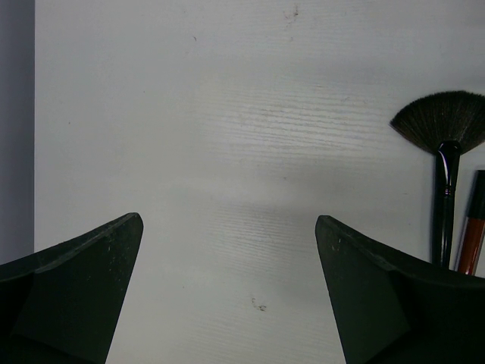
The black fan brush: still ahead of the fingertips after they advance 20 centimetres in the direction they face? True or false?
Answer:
False
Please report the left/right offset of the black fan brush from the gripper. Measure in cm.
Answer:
Right by 16.5 centimetres
